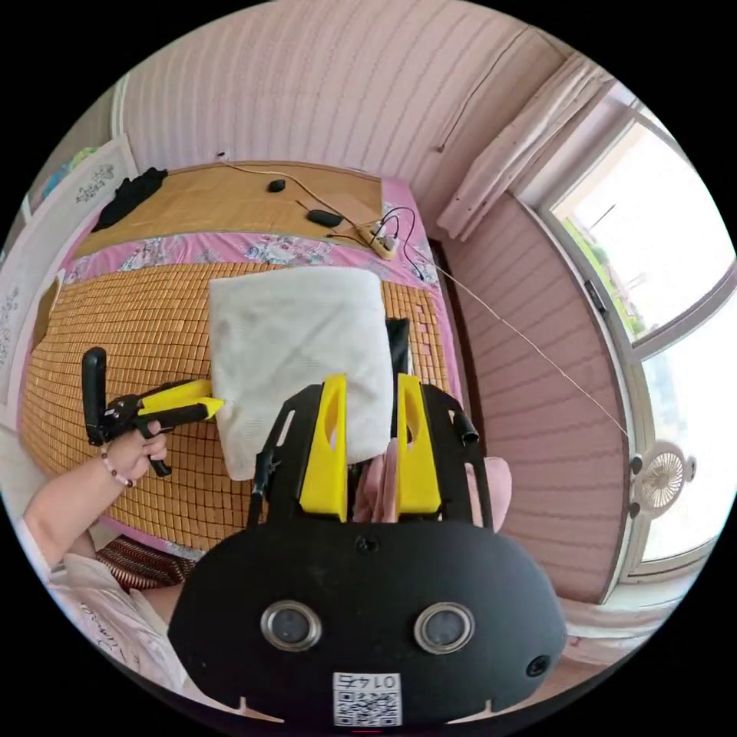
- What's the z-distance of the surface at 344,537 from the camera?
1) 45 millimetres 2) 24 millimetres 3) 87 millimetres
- 1
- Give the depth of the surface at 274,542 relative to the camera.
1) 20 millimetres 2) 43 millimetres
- 2
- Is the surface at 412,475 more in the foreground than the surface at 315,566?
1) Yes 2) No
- 2
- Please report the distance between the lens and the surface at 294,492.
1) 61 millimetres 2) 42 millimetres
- 1
